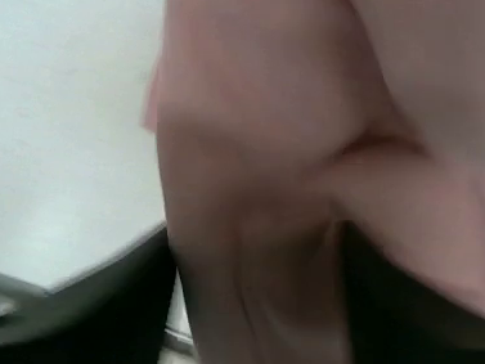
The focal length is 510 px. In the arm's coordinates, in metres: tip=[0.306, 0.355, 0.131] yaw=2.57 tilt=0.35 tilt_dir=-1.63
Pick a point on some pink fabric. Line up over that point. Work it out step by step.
Pink fabric: pixel (256, 281)
Where the gripper would land: (259, 227)
Offset right in the image ≈ 0.003 m
Offset up in the image ≈ -0.004 m
Image right, in the arm's axes = (cos(yaw), sin(yaw)) = (cos(2.57), sin(2.57)) = (-0.841, 0.541)
Image up, in the arm's axes = (-sin(yaw), cos(yaw)) = (-0.541, -0.841)
Move = offset right × image right + offset up × image up = 0.003 × (-0.841, 0.541) + (-0.004) × (-0.541, -0.841) = (0.000, 0.005) m
Target = tip + move = (0.306, 0.355) + (0.000, 0.005) = (0.306, 0.360) m
Length of the move = √(0.000² + 0.005²) = 0.005 m
Lined up already (within 0.02 m)? 0.005 < 0.02, so yes
